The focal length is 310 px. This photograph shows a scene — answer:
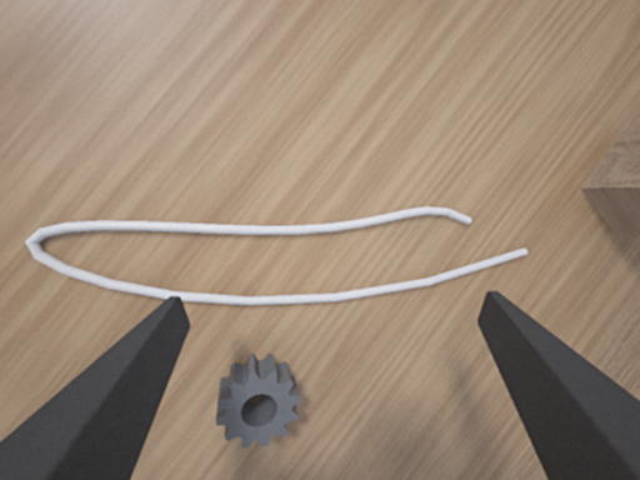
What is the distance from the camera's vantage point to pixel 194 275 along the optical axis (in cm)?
14.7

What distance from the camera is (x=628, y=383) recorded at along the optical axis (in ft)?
4.256

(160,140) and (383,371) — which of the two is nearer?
(160,140)

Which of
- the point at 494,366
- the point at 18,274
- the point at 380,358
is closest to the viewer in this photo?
the point at 18,274

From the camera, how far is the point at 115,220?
0.136 meters

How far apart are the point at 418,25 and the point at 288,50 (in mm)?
67

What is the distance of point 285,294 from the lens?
0.521ft

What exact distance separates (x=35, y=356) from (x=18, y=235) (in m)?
0.053

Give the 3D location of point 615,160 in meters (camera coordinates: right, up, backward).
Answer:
(0.175, 0.047, -0.186)

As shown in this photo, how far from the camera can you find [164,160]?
0.137 meters

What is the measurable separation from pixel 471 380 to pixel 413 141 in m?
0.150

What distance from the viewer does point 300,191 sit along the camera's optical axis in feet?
0.502

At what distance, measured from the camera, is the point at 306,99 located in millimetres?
147

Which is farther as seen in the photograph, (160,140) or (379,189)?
(379,189)

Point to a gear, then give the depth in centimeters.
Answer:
(260, 413), 15.6 centimeters

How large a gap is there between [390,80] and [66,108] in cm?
14.2

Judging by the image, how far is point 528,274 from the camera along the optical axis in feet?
0.636

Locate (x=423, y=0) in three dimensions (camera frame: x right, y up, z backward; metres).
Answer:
(0.050, 0.117, -0.153)
